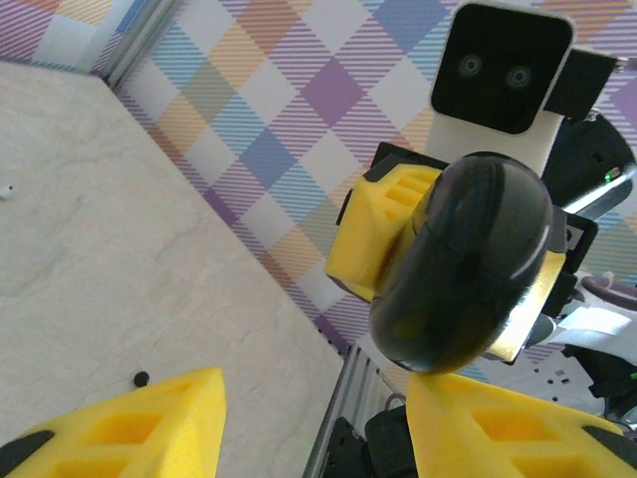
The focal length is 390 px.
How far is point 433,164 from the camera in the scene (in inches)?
6.51

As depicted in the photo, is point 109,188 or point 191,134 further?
point 191,134

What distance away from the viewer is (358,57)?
0.676 metres

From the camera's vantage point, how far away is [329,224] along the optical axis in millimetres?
769

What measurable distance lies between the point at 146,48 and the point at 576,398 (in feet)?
2.909

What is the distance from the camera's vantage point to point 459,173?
0.073 meters

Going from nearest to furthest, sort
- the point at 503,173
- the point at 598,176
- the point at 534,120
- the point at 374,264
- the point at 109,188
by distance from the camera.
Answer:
the point at 503,173, the point at 374,264, the point at 534,120, the point at 598,176, the point at 109,188

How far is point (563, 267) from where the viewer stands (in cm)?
15.8

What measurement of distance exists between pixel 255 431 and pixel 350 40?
628 millimetres

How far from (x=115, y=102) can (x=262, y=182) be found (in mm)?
308

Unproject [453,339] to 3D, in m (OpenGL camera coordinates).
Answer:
(0.024, -0.017, -0.067)

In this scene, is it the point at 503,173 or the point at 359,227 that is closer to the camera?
the point at 503,173

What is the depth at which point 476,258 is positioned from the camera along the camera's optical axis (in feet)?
0.205

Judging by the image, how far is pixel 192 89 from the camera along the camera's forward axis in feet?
2.526

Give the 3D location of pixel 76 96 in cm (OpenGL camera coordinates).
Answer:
(-39.2, 23.9, -64.1)

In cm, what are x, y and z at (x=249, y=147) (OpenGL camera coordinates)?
(-12.5, 18.2, -77.2)

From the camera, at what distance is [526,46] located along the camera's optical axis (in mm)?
138

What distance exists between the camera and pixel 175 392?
0.247ft

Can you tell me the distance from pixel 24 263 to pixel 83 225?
0.315 feet

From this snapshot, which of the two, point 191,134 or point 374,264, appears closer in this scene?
point 374,264

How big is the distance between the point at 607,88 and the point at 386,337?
0.717 m

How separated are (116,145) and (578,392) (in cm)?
71.8

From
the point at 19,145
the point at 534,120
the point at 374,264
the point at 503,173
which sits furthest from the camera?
the point at 19,145
